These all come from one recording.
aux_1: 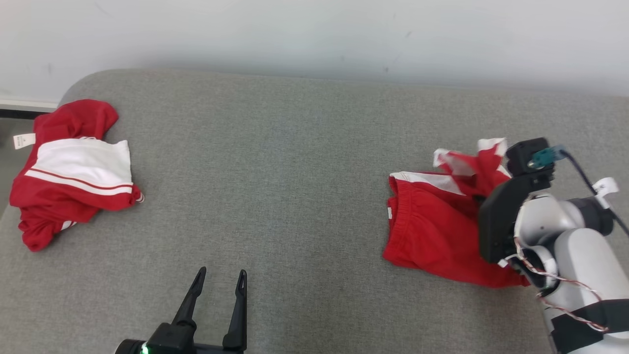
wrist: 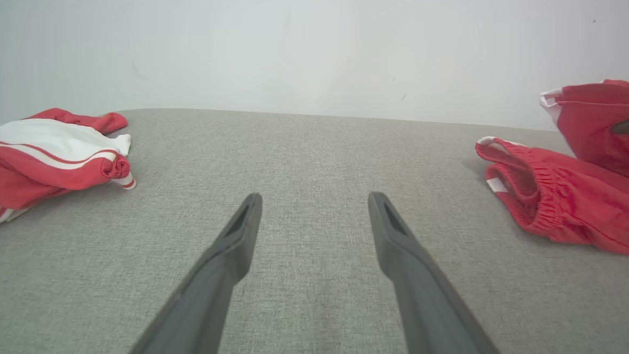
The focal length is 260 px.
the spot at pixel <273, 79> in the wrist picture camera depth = 60.1 centimetres.
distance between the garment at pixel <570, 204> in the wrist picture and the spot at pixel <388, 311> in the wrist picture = 18.4 centimetres.
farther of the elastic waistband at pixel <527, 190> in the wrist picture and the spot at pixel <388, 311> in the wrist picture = The elastic waistband at pixel <527, 190> in the wrist picture.
